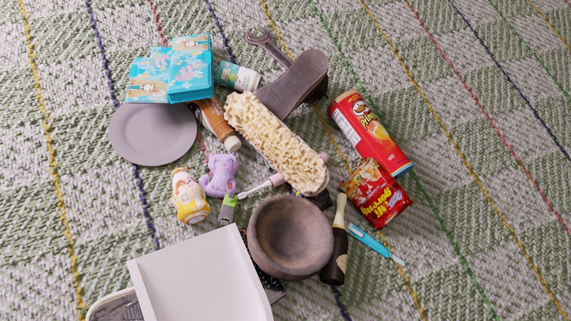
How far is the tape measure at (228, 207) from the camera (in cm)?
78.5
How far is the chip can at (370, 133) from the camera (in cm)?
90.5
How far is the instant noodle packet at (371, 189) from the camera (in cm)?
84.2
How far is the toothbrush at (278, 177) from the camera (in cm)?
85.8
